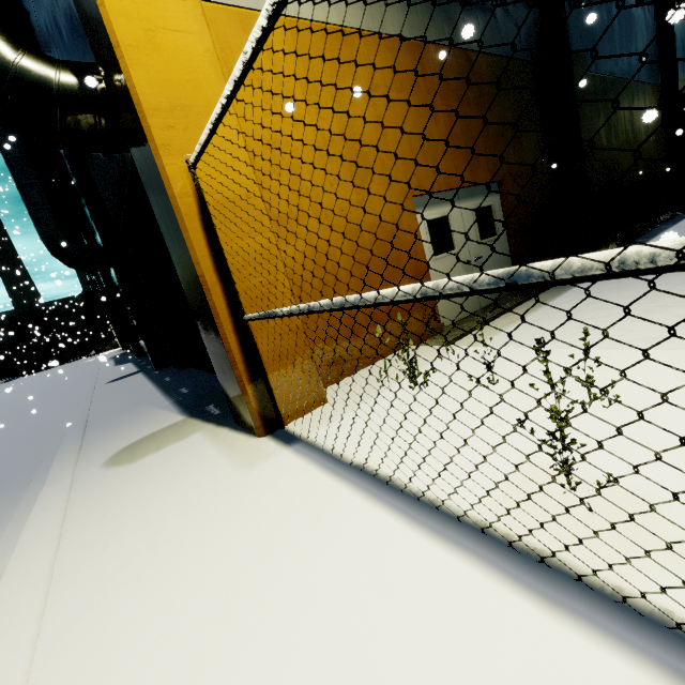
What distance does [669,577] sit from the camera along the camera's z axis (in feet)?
4.68

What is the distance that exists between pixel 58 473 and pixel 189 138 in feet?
15.3

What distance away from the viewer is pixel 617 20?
440 inches

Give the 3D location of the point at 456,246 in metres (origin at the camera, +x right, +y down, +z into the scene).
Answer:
(2.28, -1.92, 6.85)

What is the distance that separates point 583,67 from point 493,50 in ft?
10.7

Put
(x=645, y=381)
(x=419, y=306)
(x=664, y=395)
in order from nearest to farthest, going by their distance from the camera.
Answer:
(x=664, y=395) < (x=645, y=381) < (x=419, y=306)

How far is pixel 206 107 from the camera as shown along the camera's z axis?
354 centimetres

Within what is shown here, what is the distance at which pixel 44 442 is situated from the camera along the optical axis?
312 inches

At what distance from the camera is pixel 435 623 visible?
151 centimetres

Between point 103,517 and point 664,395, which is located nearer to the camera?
point 664,395

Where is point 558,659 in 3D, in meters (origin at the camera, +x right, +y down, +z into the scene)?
(0.80, 1.17, 1.27)

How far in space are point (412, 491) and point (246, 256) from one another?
2.90 m

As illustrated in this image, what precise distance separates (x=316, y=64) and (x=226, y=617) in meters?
6.19

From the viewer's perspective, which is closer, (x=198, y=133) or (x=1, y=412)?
(x=198, y=133)

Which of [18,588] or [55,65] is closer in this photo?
[18,588]

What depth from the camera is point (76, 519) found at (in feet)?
10.9

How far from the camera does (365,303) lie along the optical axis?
2.00 metres

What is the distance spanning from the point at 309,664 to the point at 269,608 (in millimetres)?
409

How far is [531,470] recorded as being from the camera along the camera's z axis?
2.23 meters

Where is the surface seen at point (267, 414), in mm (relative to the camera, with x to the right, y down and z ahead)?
(-872, 835, 3959)

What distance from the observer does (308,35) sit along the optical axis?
4.77 meters

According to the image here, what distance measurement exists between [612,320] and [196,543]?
5.62 meters

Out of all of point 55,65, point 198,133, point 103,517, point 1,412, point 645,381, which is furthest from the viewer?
point 1,412
